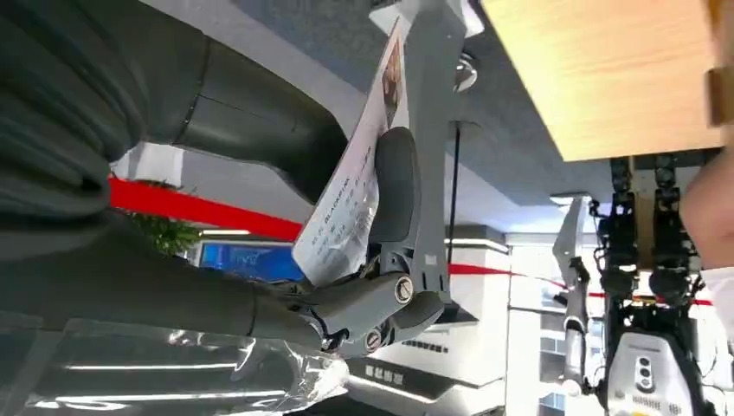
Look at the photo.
distance the surface at (416, 124) to the surface at (424, 156) (meters)	0.10
lens-to-surface at (424, 156) distance (meters)	1.12
nearest pick (the surface at (694, 262), the surface at (705, 40))	surface at (705, 40)
straight-line distance the surface at (694, 262) to the surface at (430, 192) (meters)	1.22
the surface at (416, 124) range from camera (meters)	1.11
viewer distance to the surface at (430, 192) (meters)	1.14
